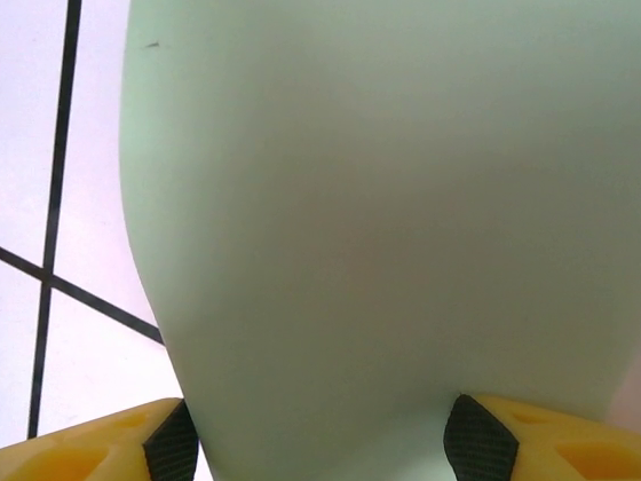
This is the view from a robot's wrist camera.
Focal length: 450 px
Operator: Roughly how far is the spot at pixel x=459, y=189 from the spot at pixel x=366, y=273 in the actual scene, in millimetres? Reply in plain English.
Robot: The spot at pixel x=459, y=189 and the spot at pixel x=366, y=273 sit about 23 millimetres from each other.
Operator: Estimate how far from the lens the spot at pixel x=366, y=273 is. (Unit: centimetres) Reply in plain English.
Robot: From the lens, the spot at pixel x=366, y=273 is about 8.7 centimetres away.
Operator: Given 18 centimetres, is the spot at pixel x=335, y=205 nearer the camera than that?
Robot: Yes
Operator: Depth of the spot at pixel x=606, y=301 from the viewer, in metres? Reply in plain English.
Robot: The depth of the spot at pixel x=606, y=301 is 0.076 metres.
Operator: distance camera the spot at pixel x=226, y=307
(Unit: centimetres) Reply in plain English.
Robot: The spot at pixel x=226, y=307 lies at roughly 10.0 centimetres from the camera.
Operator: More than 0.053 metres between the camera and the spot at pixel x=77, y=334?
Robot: Yes
